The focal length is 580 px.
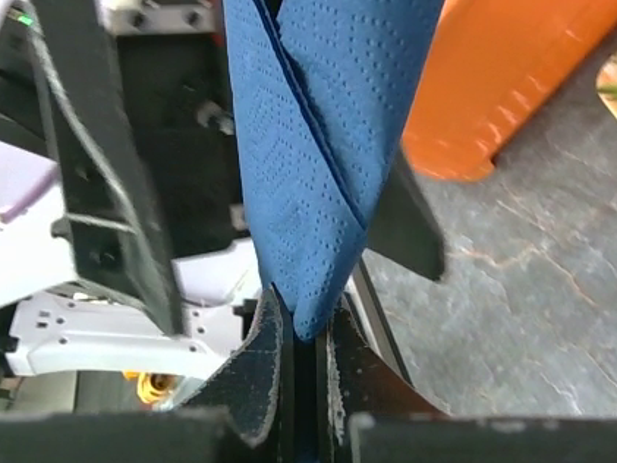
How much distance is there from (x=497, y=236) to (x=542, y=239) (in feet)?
0.160

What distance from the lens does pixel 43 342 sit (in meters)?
0.475

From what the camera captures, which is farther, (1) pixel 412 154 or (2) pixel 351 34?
(1) pixel 412 154

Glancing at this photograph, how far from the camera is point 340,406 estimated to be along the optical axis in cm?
7.8

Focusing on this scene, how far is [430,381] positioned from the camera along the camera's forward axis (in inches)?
20.82

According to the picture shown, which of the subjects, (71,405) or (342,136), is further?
(71,405)

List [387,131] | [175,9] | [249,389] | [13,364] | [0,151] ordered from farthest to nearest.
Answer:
[0,151] → [13,364] → [175,9] → [387,131] → [249,389]

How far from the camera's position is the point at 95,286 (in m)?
0.195

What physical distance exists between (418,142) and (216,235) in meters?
0.308

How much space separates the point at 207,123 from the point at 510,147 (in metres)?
0.390

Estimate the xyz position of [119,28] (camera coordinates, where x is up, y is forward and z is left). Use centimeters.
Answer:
(7.4, 20.8, 6.9)

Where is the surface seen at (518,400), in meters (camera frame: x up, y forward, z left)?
(-0.133, 0.446, -0.164)

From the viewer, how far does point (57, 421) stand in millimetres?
34

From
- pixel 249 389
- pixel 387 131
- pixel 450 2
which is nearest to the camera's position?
pixel 249 389

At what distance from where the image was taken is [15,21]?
255mm

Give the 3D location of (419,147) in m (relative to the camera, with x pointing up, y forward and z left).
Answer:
(0.073, 0.497, -0.097)

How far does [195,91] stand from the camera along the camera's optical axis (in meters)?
0.224

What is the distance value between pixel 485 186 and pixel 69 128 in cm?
43.5

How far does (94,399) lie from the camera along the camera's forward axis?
427.1cm

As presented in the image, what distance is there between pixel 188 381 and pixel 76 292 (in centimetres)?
49.4

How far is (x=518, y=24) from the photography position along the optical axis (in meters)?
0.427

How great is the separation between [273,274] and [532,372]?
375 mm
